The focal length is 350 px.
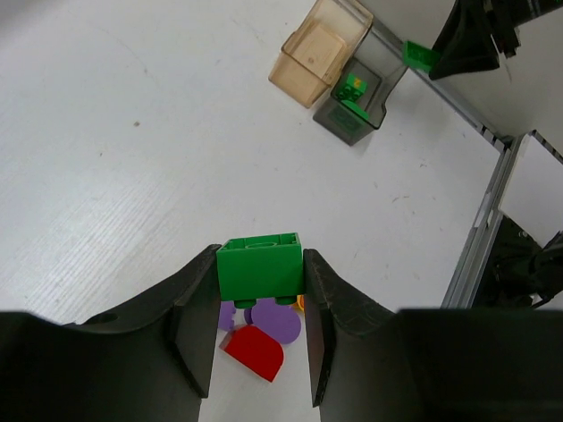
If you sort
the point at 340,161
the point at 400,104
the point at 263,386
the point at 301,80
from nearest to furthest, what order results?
1. the point at 263,386
2. the point at 301,80
3. the point at 340,161
4. the point at 400,104

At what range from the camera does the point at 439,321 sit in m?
0.034

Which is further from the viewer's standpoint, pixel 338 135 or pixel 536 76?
pixel 536 76

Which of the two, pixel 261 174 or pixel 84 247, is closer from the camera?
pixel 84 247

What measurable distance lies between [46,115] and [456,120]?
62.0 centimetres

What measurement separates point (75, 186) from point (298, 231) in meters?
0.265

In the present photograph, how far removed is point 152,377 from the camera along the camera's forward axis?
0.066 meters

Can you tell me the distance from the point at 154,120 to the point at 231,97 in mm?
107

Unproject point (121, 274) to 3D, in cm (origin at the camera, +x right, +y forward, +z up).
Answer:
(-17.2, 37.1, -6.8)

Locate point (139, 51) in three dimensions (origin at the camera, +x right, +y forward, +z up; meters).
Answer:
(-0.179, 0.440, 0.202)

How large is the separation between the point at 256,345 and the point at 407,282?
0.817ft

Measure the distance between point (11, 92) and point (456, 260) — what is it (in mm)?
626

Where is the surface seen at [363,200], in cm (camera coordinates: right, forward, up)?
(11.8, 50.8, 1.5)

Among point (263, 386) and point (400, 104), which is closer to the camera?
point (263, 386)

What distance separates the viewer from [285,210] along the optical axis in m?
0.460

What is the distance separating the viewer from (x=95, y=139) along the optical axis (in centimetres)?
39.4

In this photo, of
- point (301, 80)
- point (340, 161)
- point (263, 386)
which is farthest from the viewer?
point (340, 161)

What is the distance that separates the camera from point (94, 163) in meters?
0.388

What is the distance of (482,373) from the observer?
30 mm

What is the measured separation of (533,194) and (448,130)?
20.6 centimetres

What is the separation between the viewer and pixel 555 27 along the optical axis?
0.540m

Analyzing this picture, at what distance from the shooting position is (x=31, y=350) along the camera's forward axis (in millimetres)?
39

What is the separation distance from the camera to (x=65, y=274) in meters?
0.352
